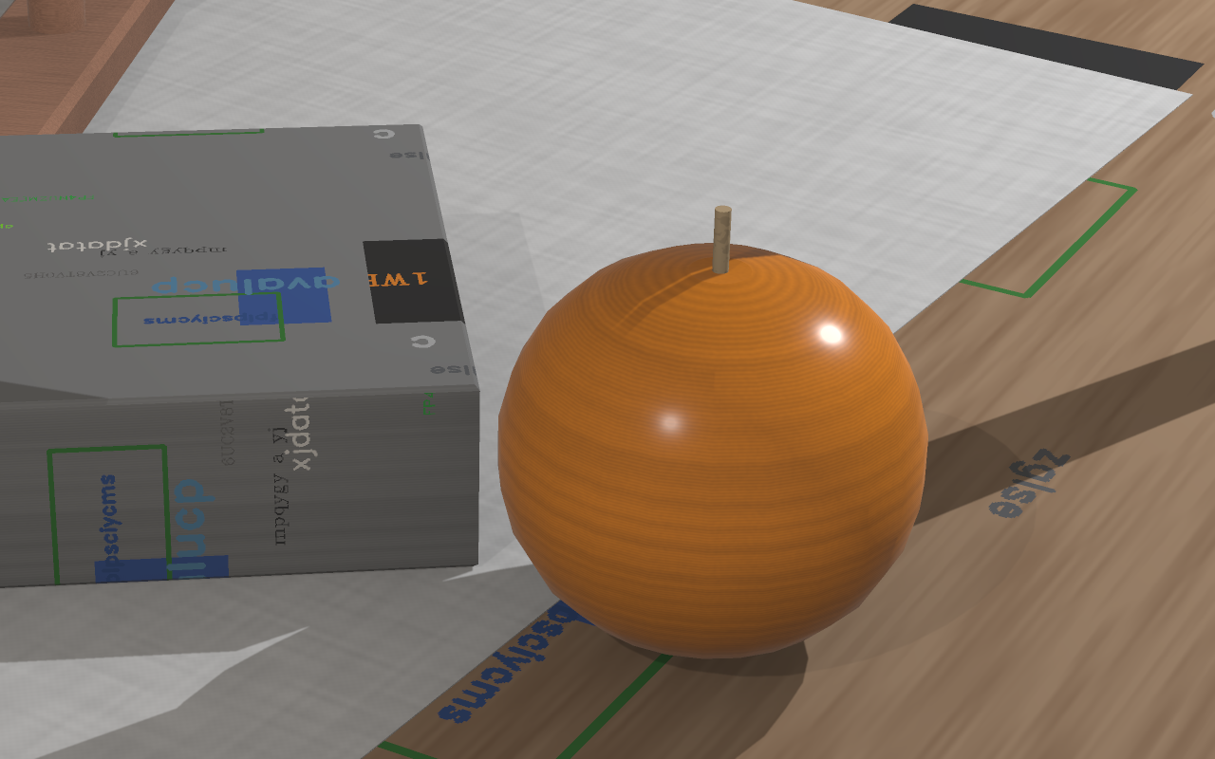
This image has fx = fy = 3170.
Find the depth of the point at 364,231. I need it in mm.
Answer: 554 mm
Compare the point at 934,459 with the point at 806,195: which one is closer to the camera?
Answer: the point at 934,459
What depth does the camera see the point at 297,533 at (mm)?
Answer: 510 mm
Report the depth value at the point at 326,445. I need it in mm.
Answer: 504 mm
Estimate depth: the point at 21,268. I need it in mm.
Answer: 537 mm
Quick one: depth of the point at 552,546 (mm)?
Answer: 474 mm
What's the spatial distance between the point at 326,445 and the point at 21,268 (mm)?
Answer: 70 mm
